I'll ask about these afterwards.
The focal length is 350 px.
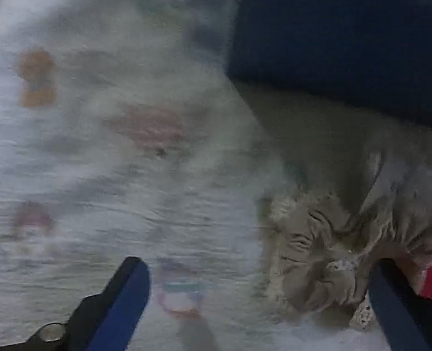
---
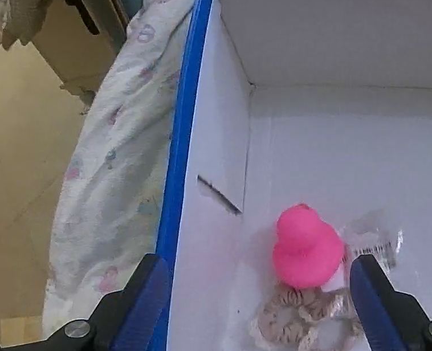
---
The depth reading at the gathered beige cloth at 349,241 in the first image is 0.14 meters.
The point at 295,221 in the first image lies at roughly 0.14 meters from the camera.
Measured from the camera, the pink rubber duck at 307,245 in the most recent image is 0.20 meters away.
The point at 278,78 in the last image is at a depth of 0.27 meters.
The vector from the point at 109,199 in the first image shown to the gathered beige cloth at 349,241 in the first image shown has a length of 0.10 meters.
